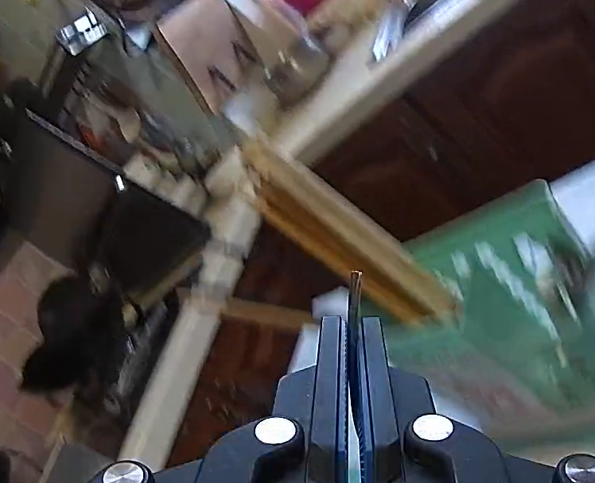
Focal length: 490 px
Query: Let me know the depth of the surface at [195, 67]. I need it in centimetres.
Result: 136.3 centimetres
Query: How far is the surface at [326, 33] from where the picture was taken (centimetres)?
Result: 156.2 centimetres
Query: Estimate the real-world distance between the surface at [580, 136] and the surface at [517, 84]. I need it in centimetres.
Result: 18.4 centimetres
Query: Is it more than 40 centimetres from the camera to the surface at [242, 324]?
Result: yes
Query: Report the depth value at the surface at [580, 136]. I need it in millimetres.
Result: 878 millimetres
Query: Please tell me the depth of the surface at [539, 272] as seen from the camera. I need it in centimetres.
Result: 25.3 centimetres
